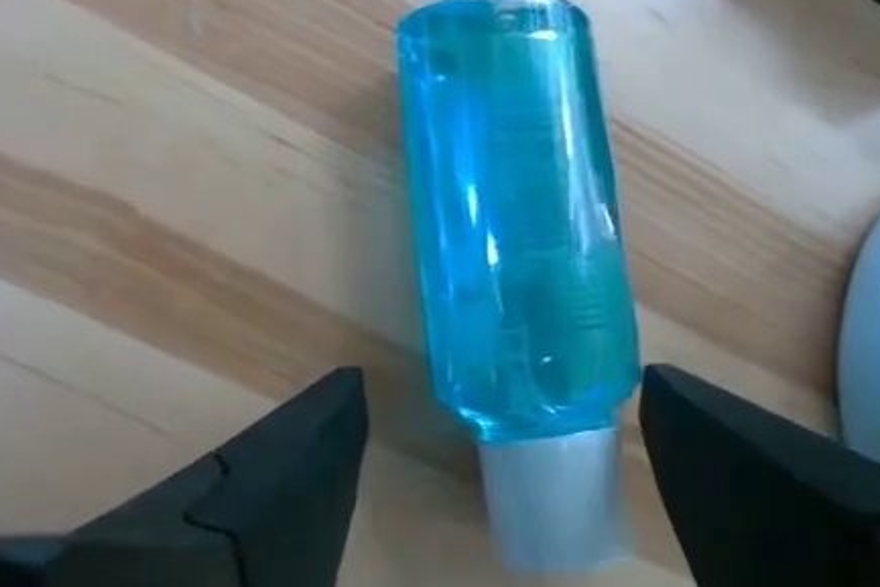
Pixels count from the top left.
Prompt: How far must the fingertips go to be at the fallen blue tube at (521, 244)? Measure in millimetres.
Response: 34 mm.

